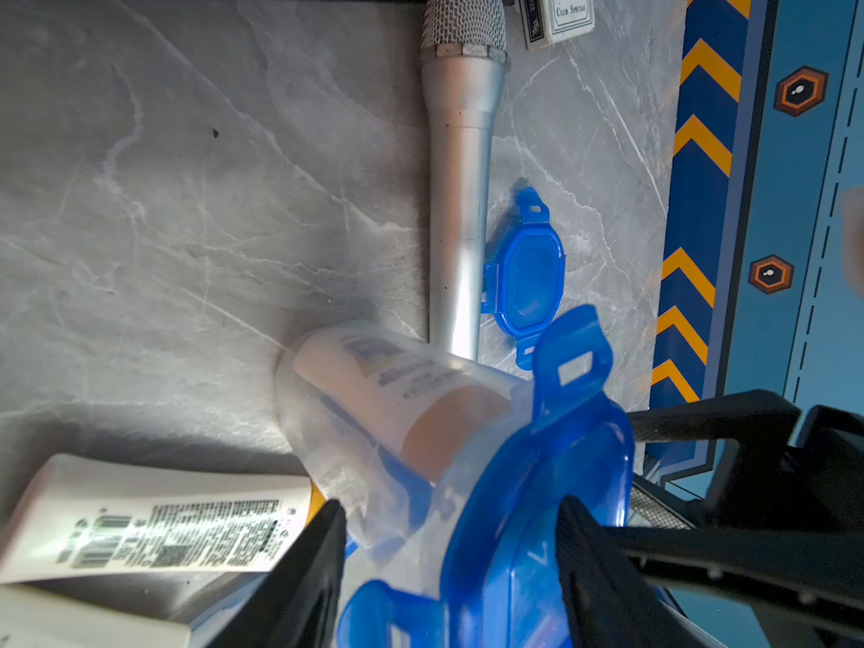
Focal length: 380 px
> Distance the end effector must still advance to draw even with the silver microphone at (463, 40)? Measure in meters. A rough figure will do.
Approx. 0.16 m
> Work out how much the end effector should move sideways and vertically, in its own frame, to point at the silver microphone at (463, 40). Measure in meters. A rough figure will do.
Right by 0.01 m, then up by 0.11 m
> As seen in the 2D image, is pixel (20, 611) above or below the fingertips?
Below
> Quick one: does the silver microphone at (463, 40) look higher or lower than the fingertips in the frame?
Higher
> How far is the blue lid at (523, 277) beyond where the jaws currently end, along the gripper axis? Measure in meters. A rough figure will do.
Approx. 0.21 m
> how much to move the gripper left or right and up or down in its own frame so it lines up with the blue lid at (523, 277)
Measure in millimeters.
Right by 54 mm, then down by 26 mm
